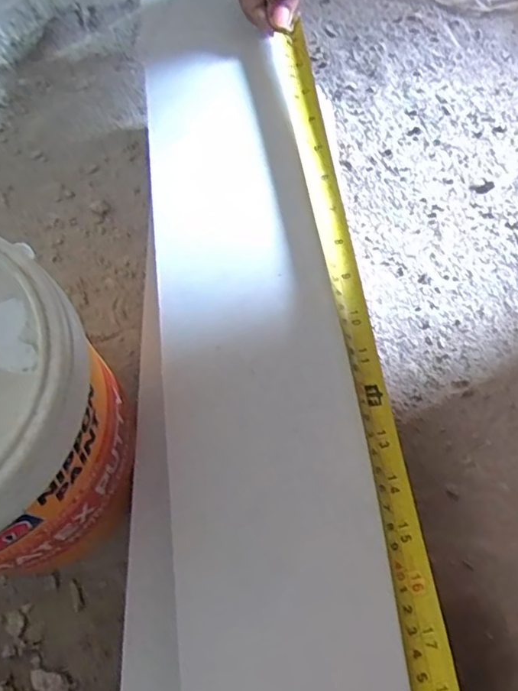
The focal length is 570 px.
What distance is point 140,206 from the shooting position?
482mm

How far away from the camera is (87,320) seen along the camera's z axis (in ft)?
1.416

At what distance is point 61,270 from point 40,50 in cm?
23.8

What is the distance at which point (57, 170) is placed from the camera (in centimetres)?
49.6

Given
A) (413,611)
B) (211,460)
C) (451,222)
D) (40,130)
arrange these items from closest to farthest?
(413,611), (211,460), (451,222), (40,130)

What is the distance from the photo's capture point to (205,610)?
0.922 feet

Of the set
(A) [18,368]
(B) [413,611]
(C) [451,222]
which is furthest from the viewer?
(C) [451,222]

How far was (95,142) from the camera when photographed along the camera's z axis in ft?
1.666

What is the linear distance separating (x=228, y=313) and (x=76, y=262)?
166 millimetres

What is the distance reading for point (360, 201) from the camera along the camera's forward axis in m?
0.468

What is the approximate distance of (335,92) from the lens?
20.45 inches

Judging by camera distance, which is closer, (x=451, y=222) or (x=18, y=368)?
(x=18, y=368)

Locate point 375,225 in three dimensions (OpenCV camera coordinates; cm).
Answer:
(9.3, -9.6, 45.8)

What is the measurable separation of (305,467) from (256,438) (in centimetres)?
3.2

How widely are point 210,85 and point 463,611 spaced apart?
0.401m

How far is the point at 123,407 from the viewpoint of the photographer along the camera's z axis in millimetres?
335

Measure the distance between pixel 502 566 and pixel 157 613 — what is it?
212 millimetres

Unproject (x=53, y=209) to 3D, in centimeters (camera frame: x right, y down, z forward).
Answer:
(-16.8, -11.1, 48.0)

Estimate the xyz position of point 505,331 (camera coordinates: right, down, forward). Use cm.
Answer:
(18.0, -1.0, 41.4)

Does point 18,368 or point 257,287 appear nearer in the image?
point 18,368

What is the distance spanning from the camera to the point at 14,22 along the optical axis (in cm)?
51.1

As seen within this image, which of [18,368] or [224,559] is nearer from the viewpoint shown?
[18,368]

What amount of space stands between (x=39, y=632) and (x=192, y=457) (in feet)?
0.497
